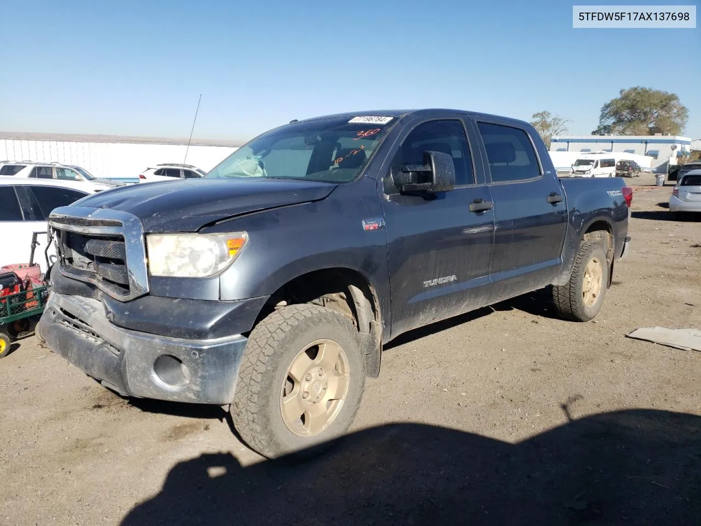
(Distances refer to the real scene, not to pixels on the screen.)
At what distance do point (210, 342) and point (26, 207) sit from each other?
4.65m

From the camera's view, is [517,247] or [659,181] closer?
[517,247]

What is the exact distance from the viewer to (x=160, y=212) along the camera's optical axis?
9.20ft

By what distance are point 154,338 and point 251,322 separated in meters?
0.48

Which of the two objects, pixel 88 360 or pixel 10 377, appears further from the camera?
pixel 10 377

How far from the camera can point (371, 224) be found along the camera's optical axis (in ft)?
10.9

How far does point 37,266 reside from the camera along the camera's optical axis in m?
5.72

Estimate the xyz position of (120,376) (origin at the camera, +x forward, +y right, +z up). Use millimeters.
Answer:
(2807, -1173, -579)

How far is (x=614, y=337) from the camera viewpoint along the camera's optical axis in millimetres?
5344

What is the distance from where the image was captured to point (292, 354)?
289 cm

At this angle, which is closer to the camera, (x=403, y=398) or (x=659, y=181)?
(x=403, y=398)

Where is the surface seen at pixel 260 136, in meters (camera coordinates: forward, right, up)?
(4.68, -0.76, 1.08)

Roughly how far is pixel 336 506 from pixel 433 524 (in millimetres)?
473

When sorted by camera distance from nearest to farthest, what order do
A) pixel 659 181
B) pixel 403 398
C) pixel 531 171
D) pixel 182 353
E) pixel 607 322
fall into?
pixel 182 353
pixel 403 398
pixel 531 171
pixel 607 322
pixel 659 181

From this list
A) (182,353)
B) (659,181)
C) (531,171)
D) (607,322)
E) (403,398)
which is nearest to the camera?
(182,353)

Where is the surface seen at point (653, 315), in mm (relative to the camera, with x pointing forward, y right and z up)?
(6121, 3367, -587)

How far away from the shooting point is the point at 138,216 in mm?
2799

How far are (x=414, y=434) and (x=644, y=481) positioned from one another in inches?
49.6

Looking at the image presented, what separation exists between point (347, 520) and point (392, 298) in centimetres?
138

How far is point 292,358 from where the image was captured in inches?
114

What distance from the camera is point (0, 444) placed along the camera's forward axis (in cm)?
327

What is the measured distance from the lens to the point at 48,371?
4.46 m

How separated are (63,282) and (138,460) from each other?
1183 millimetres
